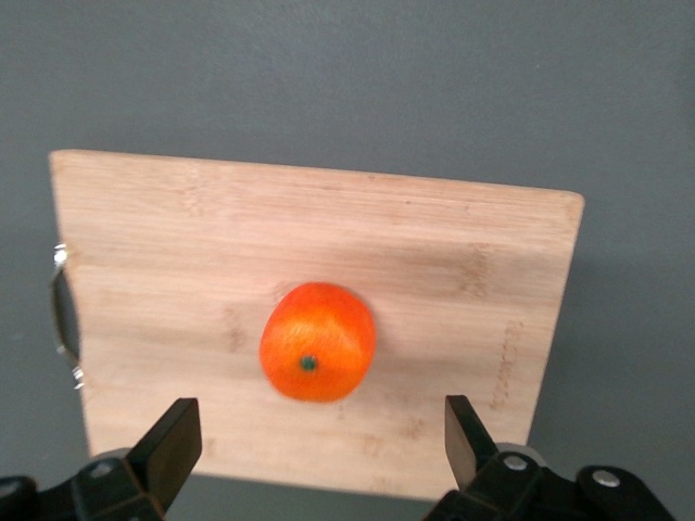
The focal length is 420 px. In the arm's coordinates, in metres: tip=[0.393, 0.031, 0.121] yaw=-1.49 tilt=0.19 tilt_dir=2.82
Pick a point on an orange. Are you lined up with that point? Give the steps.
Orange: pixel (319, 335)
Where the gripper would land: (340, 350)
Offset right in the picture ≈ -0.010 m
Offset up in the picture ≈ 0.008 m
Picture right, in the arm's axes = (cos(yaw), sin(yaw)) = (cos(-1.49), sin(-1.49)) = (0.081, -0.997)
Picture up, in the arm's axes = (-sin(yaw), cos(yaw)) = (0.997, 0.081)
Move = offset right × picture right + offset up × picture up = -0.010 × (0.081, -0.997) + 0.008 × (0.997, 0.081) = (0.007, 0.011) m
Target = tip + move = (0.393, 0.031) + (0.007, 0.011) = (0.400, 0.042) m
Length of the move = √(0.007² + 0.011²) = 0.013 m
Lined up (within 0.02 m)? 0.013 < 0.02, so yes
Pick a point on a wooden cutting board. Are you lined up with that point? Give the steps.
Wooden cutting board: pixel (187, 249)
Where the gripper would land: (340, 350)
Offset right in the picture ≈ -0.105 m
Offset up in the picture ≈ 0.044 m
Picture right, in the arm's axes = (cos(yaw), sin(yaw)) = (cos(-1.49), sin(-1.49)) = (0.081, -0.997)
Picture up, in the arm's axes = (-sin(yaw), cos(yaw)) = (0.997, 0.081)
Move = offset right × picture right + offset up × picture up = -0.105 × (0.081, -0.997) + 0.044 × (0.997, 0.081) = (0.035, 0.108) m
Target = tip + move = (0.393, 0.031) + (0.035, 0.108) = (0.428, 0.139) m
Length of the move = √(0.035² + 0.108²) = 0.114 m
Lined up (within 0.02 m)? 0.114 ≥ 0.02, so no
